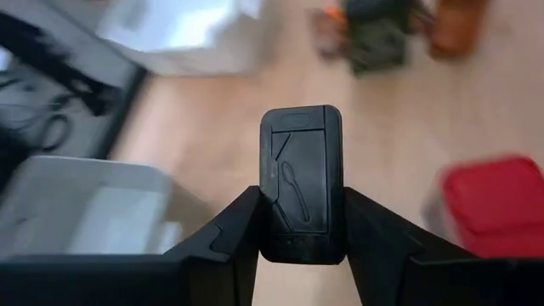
Q1. Quick one: point column 57, row 130 or the dark flat tin at column 303, row 184, which is farther out from the camera?
A1. Point column 57, row 130, by depth.

Q2. Quick one: point column 107, row 234 or point column 353, row 192, which is farther out from the camera?
A2. Point column 107, row 234, by depth.

Q3. Quick one: point column 529, row 171 or point column 349, row 236, which is farther out from the camera?
A3. Point column 529, row 171, by depth.

Q4. Quick one: point column 81, row 106 or point column 429, row 150, which is farther out from the camera?
A4. Point column 81, row 106, by depth.

Q5. In three-dimensional space, how far apart are the dark flat tin at column 303, row 184 and point column 349, row 236?
A5. It comes to 2.3 cm.

Q6. How far are point column 57, row 130 and point column 529, row 171 from each other?
A6. Straight line: 242.4 cm.

Q7. how far away is point column 81, row 106 from point column 107, row 234
A7. ~204.3 cm

